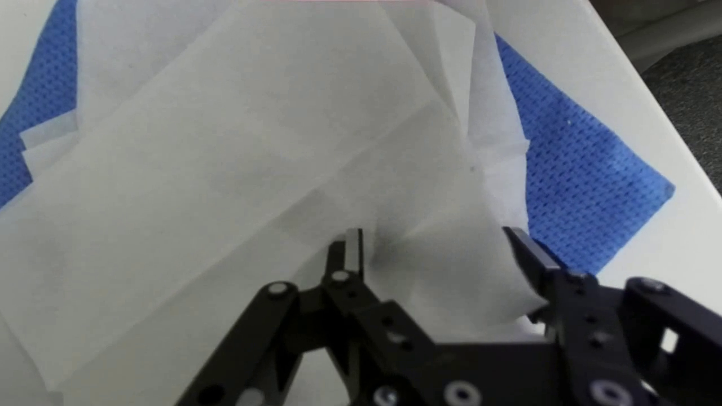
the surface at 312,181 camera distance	159 mm.
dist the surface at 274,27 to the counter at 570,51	120 mm.
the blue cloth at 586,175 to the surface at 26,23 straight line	241 mm.
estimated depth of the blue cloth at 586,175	158 mm.
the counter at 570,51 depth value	158 mm.
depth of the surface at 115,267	169 mm.
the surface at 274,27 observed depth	150 mm.
